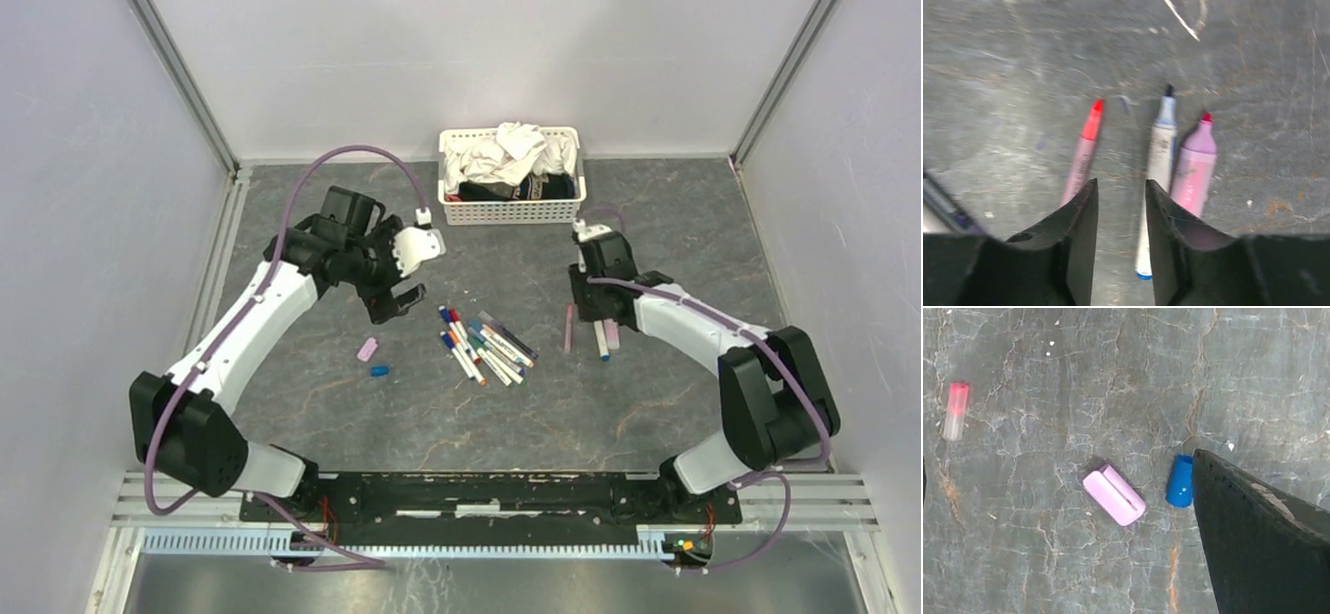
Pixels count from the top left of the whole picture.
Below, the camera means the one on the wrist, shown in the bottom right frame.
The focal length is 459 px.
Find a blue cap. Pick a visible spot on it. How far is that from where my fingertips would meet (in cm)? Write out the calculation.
Where the fingertips would meet: pixel (1056, 460), depth ≈ 14.9 cm
Blue cap: pixel (1179, 481), depth ≈ 29.3 cm
Forward = object depth - fingertip depth = 29.3 - 14.9 = 14.4 cm
Right of the fingertips ≈ 7.7 cm
Down from the fingertips ≈ 3.2 cm
Total distance = √(forward² + right² + down²) = √(14.4² + 7.7² + 3.2²) = 16.6 cm
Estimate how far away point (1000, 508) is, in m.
0.334
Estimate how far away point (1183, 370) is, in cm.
28.5
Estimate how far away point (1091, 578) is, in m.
0.335
